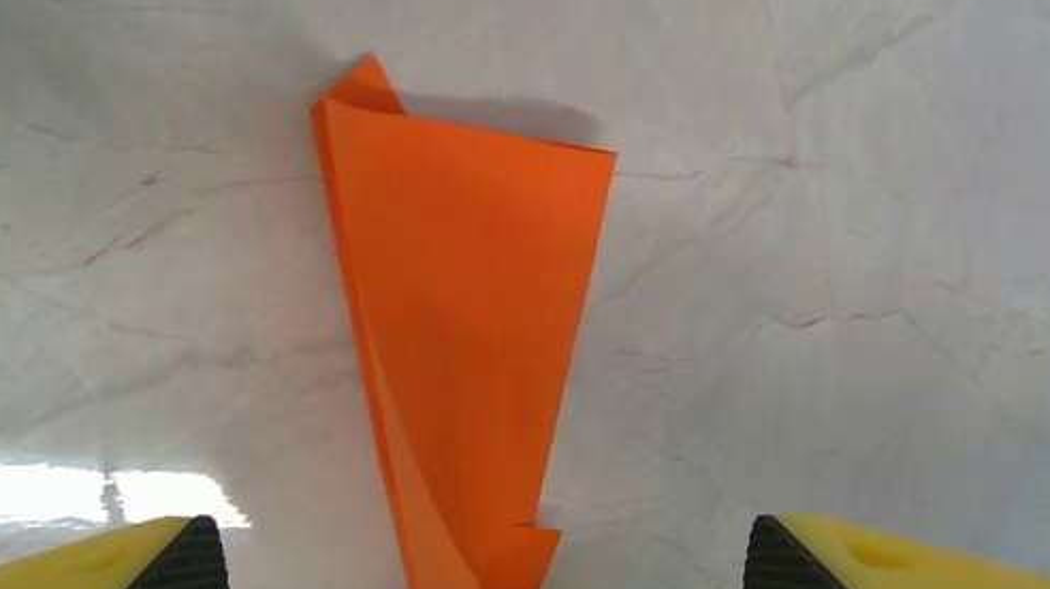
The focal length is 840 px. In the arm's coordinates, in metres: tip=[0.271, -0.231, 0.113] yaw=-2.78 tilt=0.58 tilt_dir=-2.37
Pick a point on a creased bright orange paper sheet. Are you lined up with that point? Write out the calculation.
Creased bright orange paper sheet: pixel (468, 227)
Spot straight below the gripper: (242, 321)
Gap right in the picture: about 0.052 m
Gap up in the picture: about 0.015 m
Picture right, in the arm's axes = (cos(yaw), sin(yaw)) = (cos(-2.78), sin(-2.78)) = (-0.935, -0.354)
Picture up, in the arm's axes = (-sin(yaw), cos(yaw)) = (0.354, -0.935)
Move = gap right * picture right + gap up * picture up = 0.052 * (-0.935, -0.354) + 0.015 * (0.354, -0.935) = (-0.043, -0.032) m
Target = tip + move = (0.271, -0.231) + (-0.043, -0.032) = (0.228, -0.263) m
Length of the move = sqrt((-0.043)^2 + (-0.032)^2) = 0.054 m
Lined up (within 0.02 m)? 0.054 >= 0.02, so no
